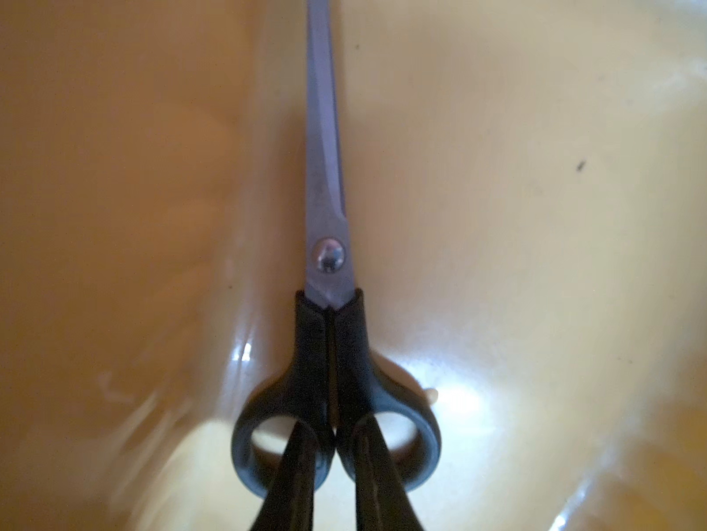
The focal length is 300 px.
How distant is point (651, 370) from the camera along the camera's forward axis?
0.322 ft

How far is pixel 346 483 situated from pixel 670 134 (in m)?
0.131

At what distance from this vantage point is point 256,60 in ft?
0.224

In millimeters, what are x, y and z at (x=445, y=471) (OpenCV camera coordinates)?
(31, 66, 104)

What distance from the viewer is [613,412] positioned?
0.102m

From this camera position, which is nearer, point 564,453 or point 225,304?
point 225,304

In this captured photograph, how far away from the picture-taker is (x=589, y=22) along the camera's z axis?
7.3 cm

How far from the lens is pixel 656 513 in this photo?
3.84 inches

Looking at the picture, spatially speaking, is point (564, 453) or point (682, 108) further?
point (564, 453)

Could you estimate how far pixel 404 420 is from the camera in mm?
95

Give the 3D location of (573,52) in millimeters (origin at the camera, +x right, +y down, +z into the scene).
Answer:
(52, -48, 74)

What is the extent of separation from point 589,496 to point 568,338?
0.194ft

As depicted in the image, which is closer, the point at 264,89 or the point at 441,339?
the point at 264,89

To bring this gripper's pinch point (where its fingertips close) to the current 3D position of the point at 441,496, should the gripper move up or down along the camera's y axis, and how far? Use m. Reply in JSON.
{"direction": "down", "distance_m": 0.026}

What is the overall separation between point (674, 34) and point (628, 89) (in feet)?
0.042

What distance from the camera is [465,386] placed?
0.315 feet

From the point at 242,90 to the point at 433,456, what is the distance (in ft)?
0.366

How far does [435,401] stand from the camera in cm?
9.7

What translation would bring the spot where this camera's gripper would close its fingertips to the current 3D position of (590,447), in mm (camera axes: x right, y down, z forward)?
(85, 7, 9)

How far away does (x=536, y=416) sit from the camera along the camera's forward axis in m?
0.100

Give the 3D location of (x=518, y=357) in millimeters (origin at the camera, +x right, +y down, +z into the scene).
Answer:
(49, 26, 93)

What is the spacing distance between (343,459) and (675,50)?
126 millimetres

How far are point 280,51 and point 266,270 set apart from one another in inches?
1.98

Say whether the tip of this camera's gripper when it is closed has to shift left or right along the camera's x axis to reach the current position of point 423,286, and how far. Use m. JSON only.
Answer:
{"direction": "right", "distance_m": 0.026}

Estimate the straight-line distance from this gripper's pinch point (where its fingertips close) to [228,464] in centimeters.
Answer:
3.8
